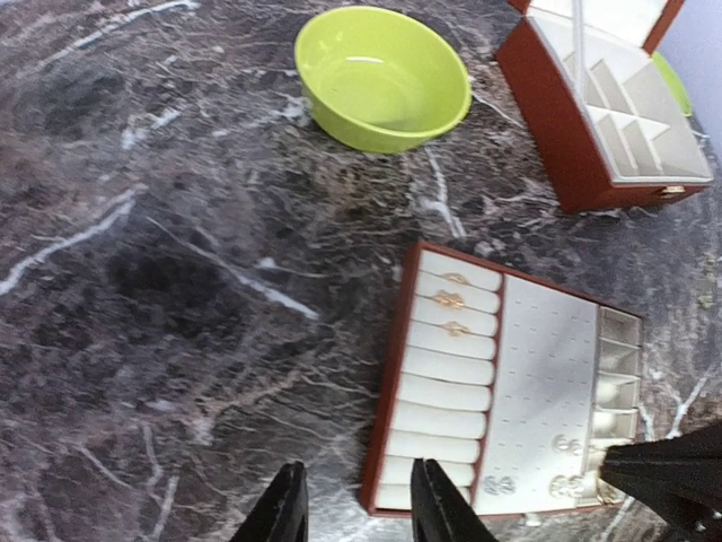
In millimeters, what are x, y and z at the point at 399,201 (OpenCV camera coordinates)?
(32, -46, 249)

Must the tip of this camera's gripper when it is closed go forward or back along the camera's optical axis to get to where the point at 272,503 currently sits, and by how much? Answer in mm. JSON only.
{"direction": "back", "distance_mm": 22}

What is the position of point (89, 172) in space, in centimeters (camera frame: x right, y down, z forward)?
(-16.8, -6.4, 20.4)

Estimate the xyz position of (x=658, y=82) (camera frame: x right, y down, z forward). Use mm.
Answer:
(367, -226, 323)

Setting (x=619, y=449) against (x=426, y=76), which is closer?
(x=619, y=449)

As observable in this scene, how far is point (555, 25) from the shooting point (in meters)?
0.277

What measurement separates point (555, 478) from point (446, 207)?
19.7 cm

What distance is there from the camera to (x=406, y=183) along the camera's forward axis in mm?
254

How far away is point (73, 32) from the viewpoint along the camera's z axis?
8.78 inches

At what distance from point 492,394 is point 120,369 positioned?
21.1cm

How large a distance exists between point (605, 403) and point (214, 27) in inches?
16.12

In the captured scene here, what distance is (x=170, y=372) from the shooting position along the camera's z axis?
19.0cm

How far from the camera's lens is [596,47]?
1.005 ft

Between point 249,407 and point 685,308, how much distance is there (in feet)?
1.421

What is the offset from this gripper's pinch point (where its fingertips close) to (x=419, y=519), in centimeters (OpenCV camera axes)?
(1.5, 0.9, -0.9)

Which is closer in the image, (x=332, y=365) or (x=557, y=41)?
(x=332, y=365)

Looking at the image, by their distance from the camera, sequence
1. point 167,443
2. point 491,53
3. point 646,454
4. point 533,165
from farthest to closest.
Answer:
point 491,53 → point 533,165 → point 167,443 → point 646,454

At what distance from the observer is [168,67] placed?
235mm

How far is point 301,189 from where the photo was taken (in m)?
0.235

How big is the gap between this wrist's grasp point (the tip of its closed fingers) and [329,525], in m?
0.132

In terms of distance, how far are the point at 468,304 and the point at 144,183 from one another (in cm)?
20.9

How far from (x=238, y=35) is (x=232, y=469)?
0.300 m

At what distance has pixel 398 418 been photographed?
192mm

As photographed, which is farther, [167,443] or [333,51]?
[333,51]

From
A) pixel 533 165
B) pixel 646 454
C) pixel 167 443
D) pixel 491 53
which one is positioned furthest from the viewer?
pixel 491 53

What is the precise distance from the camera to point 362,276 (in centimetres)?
23.0

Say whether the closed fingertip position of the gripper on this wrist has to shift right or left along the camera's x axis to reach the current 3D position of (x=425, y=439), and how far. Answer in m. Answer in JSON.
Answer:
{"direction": "right", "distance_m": 0.037}
